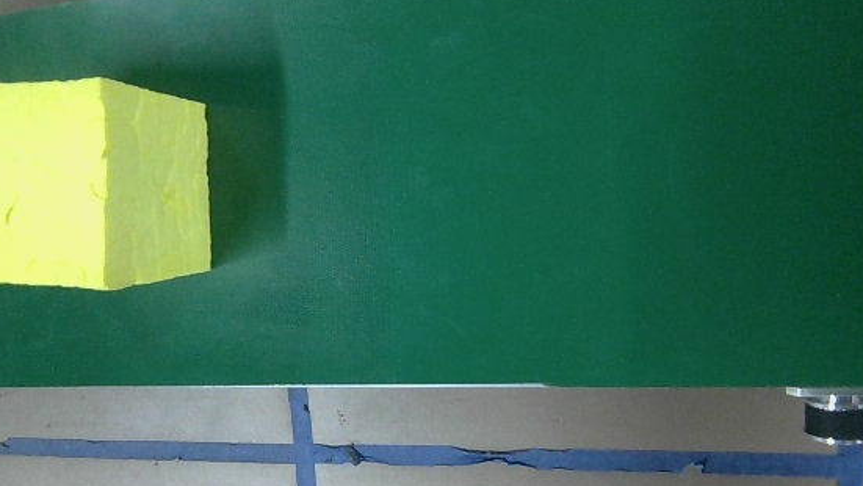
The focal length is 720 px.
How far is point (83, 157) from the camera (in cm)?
21.9
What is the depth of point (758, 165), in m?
0.23
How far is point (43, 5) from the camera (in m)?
0.35
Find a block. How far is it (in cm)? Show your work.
Position in the image: (82, 187)
Opposite edges: (74, 80), (82, 287)
Span in the image = √((82 − 74)² + (287 − 80)²) = 207 px
Actual span ≈ 6.2 cm
Distance = focal length × actual span / span in the image = 720 × 6.2 / 207 = 21.6 cm
